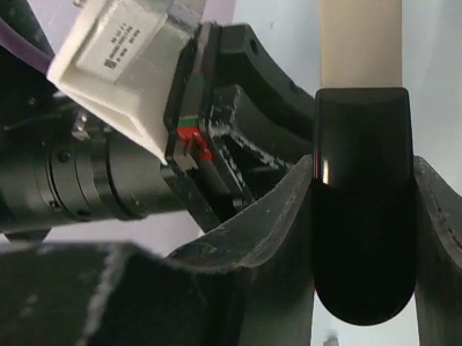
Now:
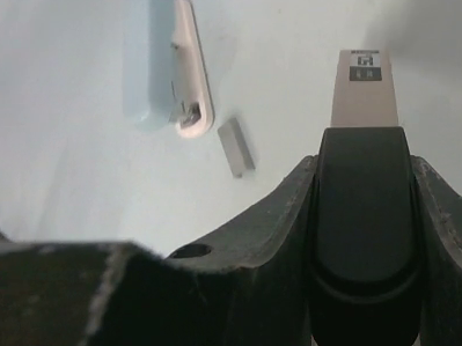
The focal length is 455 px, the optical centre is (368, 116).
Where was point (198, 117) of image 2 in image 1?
hidden
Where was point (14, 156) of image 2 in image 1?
hidden
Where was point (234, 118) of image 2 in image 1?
hidden
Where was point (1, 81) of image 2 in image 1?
hidden
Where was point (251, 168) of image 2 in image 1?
hidden
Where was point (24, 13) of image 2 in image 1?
hidden
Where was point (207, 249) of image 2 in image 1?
on the gripper
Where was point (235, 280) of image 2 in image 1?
on the gripper
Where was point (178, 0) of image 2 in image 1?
hidden
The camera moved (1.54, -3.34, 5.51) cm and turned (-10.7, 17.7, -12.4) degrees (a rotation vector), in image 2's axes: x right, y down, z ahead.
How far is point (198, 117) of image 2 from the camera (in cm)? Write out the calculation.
In image 1: hidden, so can't triangulate
Estimated depth ≈ 30.6 cm
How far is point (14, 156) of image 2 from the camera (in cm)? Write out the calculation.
In image 1: hidden, so can't triangulate
Estimated depth ≈ 41.9 cm
